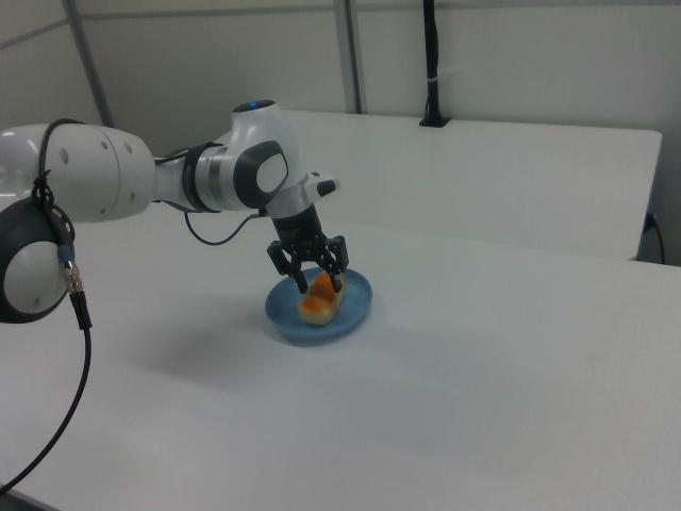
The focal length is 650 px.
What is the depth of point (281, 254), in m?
1.13
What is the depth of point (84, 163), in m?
0.67
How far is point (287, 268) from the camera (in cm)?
114.3
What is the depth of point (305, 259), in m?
1.11
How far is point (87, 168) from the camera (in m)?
0.67
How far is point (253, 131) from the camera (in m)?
0.94
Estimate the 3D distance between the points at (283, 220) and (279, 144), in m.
0.13
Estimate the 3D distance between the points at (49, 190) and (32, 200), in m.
0.04
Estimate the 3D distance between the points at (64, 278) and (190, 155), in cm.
38.4
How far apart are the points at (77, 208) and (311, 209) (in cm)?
43.8
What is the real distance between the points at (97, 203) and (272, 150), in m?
0.31
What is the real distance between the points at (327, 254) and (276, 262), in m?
0.09
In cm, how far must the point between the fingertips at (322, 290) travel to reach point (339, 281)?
4.9
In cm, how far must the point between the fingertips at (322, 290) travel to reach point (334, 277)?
4.9
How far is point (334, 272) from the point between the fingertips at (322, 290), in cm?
6.4
